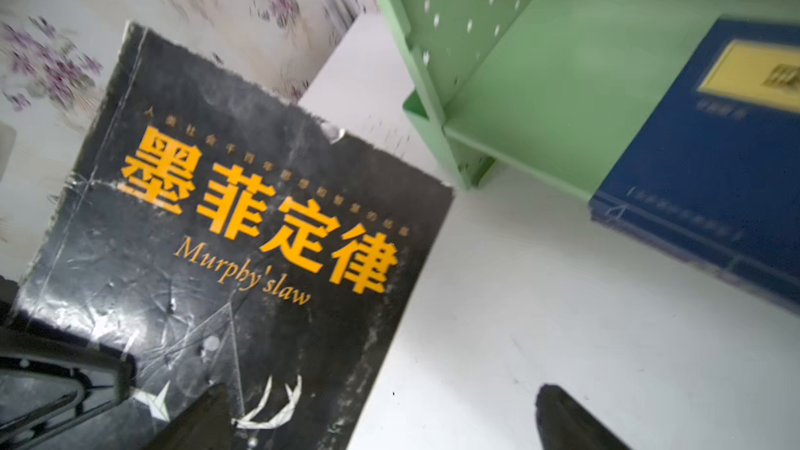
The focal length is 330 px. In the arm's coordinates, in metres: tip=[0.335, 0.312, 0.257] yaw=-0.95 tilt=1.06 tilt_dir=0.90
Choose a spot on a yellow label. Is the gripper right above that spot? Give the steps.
Yellow label: pixel (761, 64)
Spot straight below the gripper: (505, 416)
Offset right in the image ≈ 0.186 m
Offset up in the image ≈ 0.158 m
Image right, in the arm's axes = (cos(yaw), sin(yaw)) = (cos(-0.95), sin(-0.95)) = (0.582, -0.813)
Image up, in the arm's axes = (-sin(yaw), cos(yaw)) = (0.813, 0.582)
Move = offset right · image right + offset up · image up = 0.186 · (0.582, -0.813) + 0.158 · (0.813, 0.582) = (0.237, -0.059) m
New position = tip + move = (0.335, 0.312) + (0.237, -0.059) = (0.572, 0.253) m
Length of the move = √(0.237² + (-0.059)²) = 0.244 m
Lined up (within 0.02 m)? 0.244 ≥ 0.02, so no
